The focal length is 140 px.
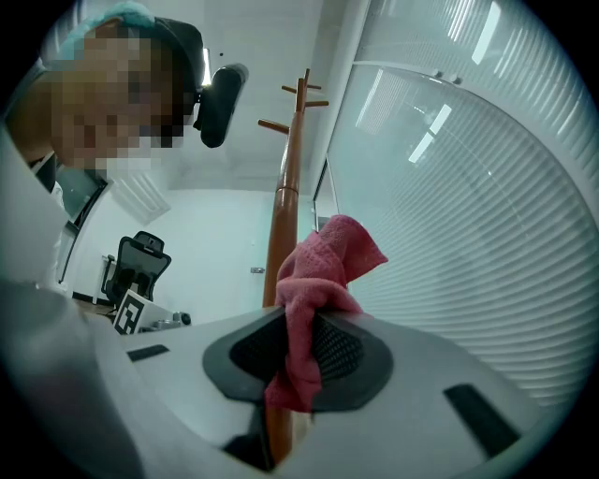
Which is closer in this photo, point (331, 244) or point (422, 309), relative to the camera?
point (331, 244)

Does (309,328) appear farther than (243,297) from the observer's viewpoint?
No

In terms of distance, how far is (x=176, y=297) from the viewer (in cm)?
117.4

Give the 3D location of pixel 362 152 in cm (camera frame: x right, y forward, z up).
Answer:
(32.8, 63.3, 45.7)

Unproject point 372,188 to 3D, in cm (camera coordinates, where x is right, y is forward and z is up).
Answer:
(33.8, 58.9, 23.5)

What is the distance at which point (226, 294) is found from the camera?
125.9cm

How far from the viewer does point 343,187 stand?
2.948ft

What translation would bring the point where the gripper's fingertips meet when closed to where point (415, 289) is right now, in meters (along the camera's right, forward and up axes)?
(0.385, 0.266, -0.113)

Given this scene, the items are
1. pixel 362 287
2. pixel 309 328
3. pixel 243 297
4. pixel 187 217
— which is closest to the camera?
pixel 309 328

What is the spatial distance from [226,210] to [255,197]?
0.43 meters

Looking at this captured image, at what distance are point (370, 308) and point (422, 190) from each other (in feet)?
1.83

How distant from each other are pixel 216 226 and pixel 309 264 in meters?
1.81

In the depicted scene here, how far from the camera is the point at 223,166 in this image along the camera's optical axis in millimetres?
2014

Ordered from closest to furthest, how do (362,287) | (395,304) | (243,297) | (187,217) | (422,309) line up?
1. (422,309)
2. (395,304)
3. (362,287)
4. (243,297)
5. (187,217)

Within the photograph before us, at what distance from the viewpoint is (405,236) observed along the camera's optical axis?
42.2 centimetres

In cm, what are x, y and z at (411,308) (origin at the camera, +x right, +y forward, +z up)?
(37.7, 37.5, -23.4)

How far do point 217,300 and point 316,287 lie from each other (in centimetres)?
152.2

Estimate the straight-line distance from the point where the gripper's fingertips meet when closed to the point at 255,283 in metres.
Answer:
1.37

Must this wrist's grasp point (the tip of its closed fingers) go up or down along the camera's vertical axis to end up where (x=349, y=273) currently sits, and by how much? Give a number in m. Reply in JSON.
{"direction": "up", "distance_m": 0.026}

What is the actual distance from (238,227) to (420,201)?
1687 mm

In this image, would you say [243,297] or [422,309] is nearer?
[422,309]

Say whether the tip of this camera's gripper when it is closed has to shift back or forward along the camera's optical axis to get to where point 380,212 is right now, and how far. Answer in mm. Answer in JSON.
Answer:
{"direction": "forward", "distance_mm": 444}

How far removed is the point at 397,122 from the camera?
0.37m

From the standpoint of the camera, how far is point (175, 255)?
4.417 ft

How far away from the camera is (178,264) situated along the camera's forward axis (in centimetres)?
131.7

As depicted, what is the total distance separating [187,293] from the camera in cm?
120.8

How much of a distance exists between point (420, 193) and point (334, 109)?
1059 mm
